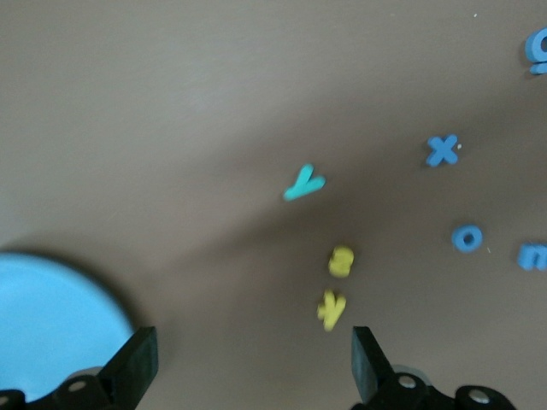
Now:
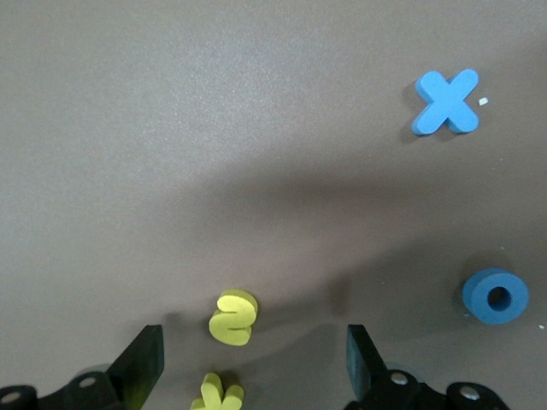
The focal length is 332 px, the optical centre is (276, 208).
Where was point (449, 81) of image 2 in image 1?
[443, 141]
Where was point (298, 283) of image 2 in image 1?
[372, 241]
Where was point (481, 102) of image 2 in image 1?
[458, 147]
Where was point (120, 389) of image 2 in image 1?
on the gripper
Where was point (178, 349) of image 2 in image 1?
[310, 281]
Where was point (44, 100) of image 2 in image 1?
[241, 162]
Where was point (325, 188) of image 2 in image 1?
[384, 194]
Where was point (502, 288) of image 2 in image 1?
[470, 234]
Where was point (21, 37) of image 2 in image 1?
[230, 132]
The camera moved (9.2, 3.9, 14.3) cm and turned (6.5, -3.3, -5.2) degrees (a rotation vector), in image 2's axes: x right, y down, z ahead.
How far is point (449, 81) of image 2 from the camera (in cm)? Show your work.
Same point in image 1: (443, 141)
Lens distortion: small
Without the rotation = (443, 141) rotated by (-6.5, 3.3, 5.2) degrees = (469, 194)
Parallax in y = 194 - 81 = 113 px
Pixels from centre = 194 - 208 = -14 px
Depth = (focal length * move down - pixels from centre * move ahead) / parallax = (332 * 3.9 - (-14) * 14.3) / 113 = (1294.8 - (-200.2)) / 113 = 1495 / 113 = 13.2 cm
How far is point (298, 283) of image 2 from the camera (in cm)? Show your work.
Same point in image 1: (372, 241)
Lens distortion: small
Without the rotation = (372, 241) rotated by (-6.5, 3.3, 5.2) degrees = (390, 290)
Parallax in x = 390 - 298 = 92 px
Pixels from centre = 390 - 276 = 114 px
Depth = (focal length * move right - pixels from centre * move ahead) / parallax = (332 * 9.2 - 114 * 14.3) / 92 = (3054.4 - 1630.2) / 92 = 1424.2 / 92 = 15.5 cm
